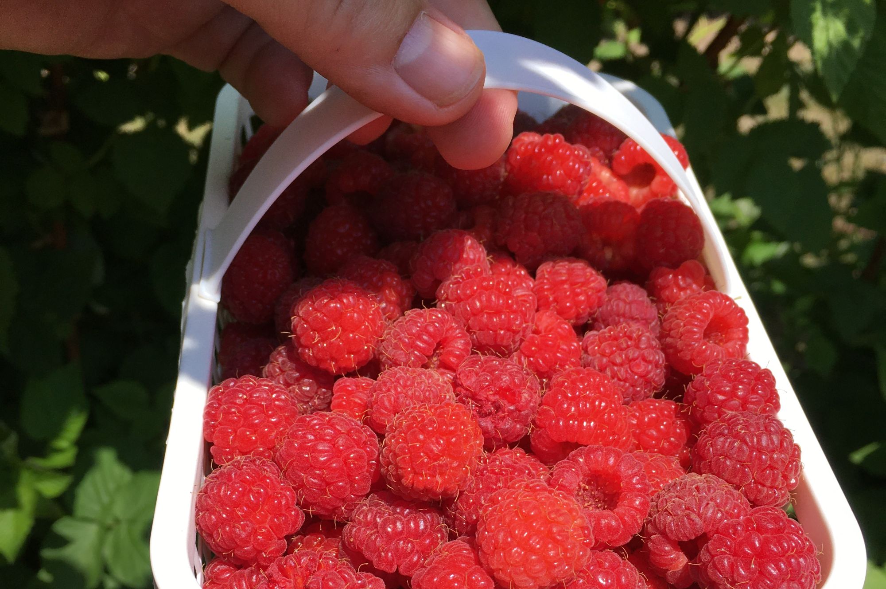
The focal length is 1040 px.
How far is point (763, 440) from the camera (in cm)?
19.7
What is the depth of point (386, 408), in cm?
20.4
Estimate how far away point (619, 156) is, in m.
0.267
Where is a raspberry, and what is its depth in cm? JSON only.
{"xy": [247, 511], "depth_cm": 18.9}
